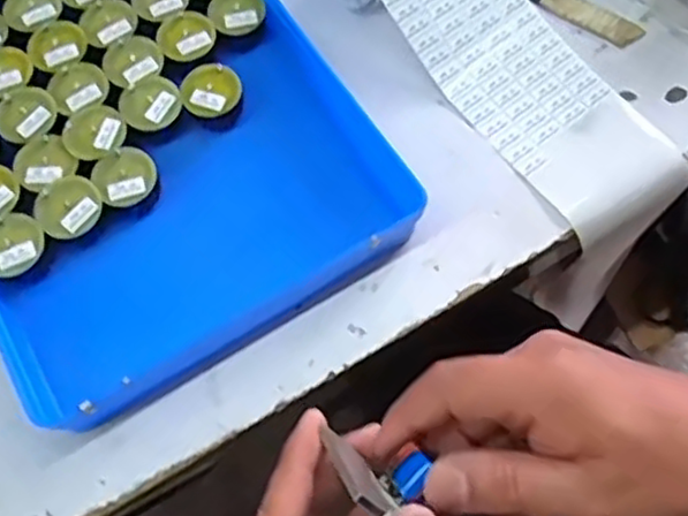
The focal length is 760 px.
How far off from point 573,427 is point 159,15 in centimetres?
34.9

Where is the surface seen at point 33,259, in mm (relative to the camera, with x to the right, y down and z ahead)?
(-167, 1, 413)

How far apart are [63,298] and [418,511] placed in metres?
0.238

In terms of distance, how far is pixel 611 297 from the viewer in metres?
0.809

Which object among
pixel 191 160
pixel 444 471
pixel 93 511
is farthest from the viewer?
pixel 191 160

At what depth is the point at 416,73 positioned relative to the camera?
0.482m

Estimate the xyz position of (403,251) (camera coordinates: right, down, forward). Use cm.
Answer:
(3.5, -0.4, 44.4)

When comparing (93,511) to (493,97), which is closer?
(93,511)

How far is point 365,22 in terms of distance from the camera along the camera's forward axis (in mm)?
507

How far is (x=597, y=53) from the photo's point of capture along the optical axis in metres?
0.492

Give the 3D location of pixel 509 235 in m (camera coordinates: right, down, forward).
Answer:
(0.097, -0.013, 0.444)

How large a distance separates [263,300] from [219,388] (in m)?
0.056

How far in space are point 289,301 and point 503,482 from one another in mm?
182

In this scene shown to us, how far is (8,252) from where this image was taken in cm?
41.1

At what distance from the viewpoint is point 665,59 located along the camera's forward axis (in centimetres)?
49.3

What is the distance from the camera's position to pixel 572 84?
48.2cm

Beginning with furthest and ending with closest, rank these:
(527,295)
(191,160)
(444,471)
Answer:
(527,295) > (191,160) > (444,471)

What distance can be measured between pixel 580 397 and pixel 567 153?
0.212 meters

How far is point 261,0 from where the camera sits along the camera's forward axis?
473 mm

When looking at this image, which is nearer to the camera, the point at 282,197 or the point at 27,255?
the point at 27,255

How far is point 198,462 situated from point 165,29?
0.850 feet

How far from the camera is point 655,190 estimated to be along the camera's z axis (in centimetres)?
45.9
